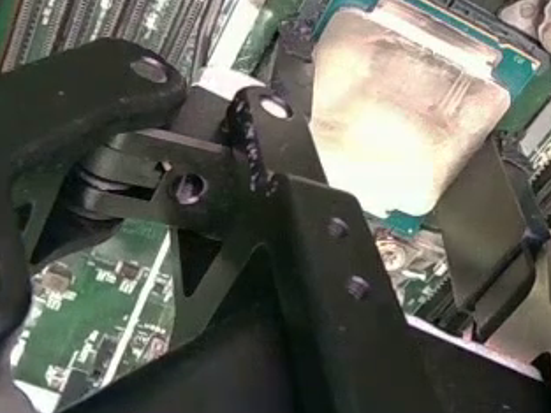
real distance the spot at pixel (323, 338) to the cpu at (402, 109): 3 inches
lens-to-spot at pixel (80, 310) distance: 8 inches
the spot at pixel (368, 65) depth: 5 inches
